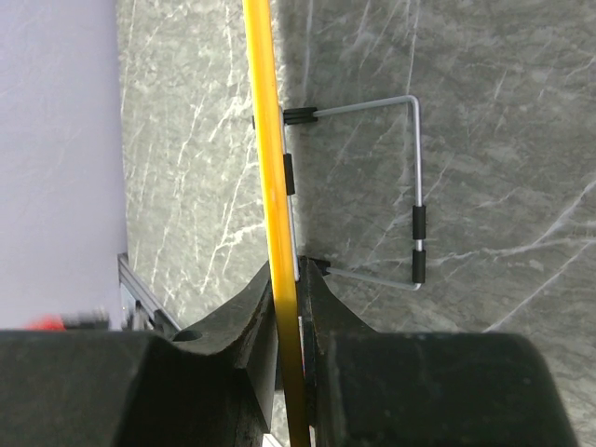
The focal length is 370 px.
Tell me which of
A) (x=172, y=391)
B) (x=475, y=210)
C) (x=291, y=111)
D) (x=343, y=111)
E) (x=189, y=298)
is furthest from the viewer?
(x=189, y=298)

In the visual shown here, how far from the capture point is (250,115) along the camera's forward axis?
411mm

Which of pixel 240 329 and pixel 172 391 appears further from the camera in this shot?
pixel 240 329

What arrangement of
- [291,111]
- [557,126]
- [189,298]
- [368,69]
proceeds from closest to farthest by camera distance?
[557,126]
[368,69]
[291,111]
[189,298]

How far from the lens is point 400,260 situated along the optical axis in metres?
0.31

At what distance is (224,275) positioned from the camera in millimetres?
520

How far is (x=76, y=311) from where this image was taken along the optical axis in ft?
2.72

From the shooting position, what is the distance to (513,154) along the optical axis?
0.761 feet

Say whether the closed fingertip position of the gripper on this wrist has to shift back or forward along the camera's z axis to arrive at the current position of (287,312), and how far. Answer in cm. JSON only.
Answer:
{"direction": "back", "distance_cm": 4.9}

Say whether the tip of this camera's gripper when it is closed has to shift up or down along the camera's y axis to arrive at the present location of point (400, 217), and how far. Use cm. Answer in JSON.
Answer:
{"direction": "up", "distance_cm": 2.2}

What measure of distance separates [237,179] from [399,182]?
225 millimetres

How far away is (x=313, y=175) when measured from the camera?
0.36 metres

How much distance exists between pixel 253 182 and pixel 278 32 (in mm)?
162

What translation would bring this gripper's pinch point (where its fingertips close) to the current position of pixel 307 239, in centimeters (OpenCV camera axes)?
(0.8, 0.0, 23.4)

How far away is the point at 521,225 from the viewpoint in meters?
0.24

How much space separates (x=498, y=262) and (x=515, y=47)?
138mm

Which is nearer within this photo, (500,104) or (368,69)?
(500,104)

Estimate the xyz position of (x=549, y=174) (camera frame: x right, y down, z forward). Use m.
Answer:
(0.149, -0.029, 0.220)

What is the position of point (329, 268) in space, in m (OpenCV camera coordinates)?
(0.024, 0.047, 0.367)

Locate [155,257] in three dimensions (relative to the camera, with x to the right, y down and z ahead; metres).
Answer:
(-0.285, 0.068, 0.692)

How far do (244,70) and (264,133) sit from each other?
13.87 inches

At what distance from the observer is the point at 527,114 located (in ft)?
0.73

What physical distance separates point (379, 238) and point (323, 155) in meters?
0.09

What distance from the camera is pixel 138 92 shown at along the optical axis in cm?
60.5

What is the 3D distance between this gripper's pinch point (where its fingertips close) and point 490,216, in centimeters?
16.8

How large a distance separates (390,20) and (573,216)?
185 mm
